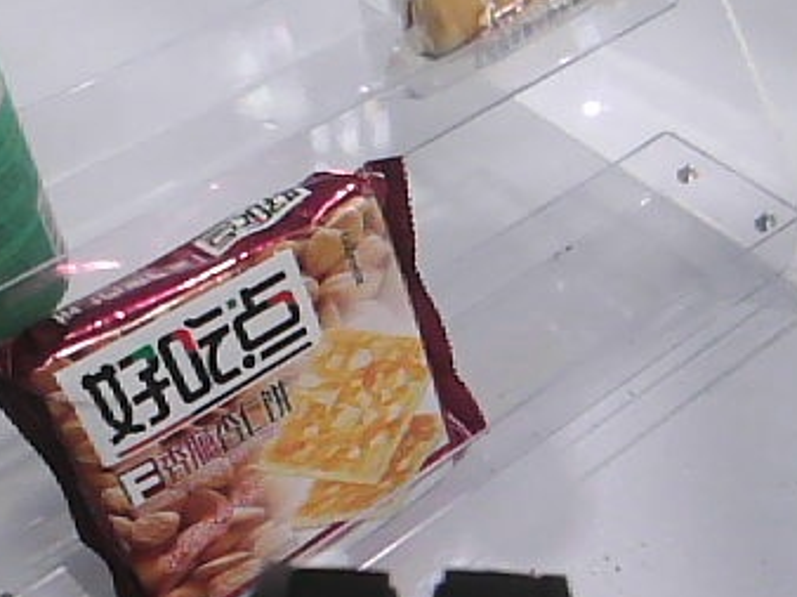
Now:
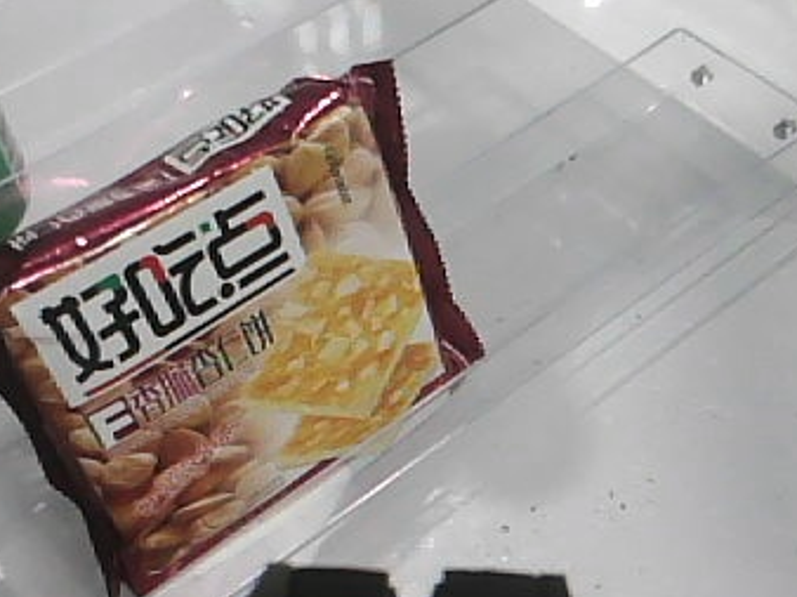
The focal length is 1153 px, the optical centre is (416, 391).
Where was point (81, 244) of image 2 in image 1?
[119, 317]
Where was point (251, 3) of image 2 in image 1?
[272, 107]
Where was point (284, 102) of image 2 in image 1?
[304, 193]
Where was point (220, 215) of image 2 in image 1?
[245, 293]
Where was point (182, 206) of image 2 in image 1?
[211, 284]
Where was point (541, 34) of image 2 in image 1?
[539, 136]
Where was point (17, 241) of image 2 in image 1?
[61, 315]
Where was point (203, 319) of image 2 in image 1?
[228, 387]
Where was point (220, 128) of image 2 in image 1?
[246, 216]
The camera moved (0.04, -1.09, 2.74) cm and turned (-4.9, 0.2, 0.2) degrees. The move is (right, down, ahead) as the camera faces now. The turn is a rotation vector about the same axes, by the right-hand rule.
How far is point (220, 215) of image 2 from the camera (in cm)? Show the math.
Same point in image 1: (245, 293)
Lens distortion: small
With the camera's turn undone = (245, 293) rotated by (4.9, -0.2, -0.2) degrees = (238, 193)
Disparity in y = 193 - 215 = -22 px
Pixels from centre = 193 - 391 = -198 px
Depth = (focal length * move down - pixels from centre * move ahead) / disparity = (1153 * (-1.09) - (-198) * 2.74) / (-22) = (-1256.77 - (-542.52)) / (-22) = -714.25 / (-22) = 32.5 cm
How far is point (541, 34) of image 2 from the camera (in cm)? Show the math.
Same point in image 1: (539, 136)
Lens distortion: small
With the camera's turn undone = (539, 136) rotated by (4.9, -0.2, -0.2) degrees = (537, 30)
Disparity in x = 537 - 541 = -4 px, too small to triangulate
Estimated depth ~ 54.4 cm
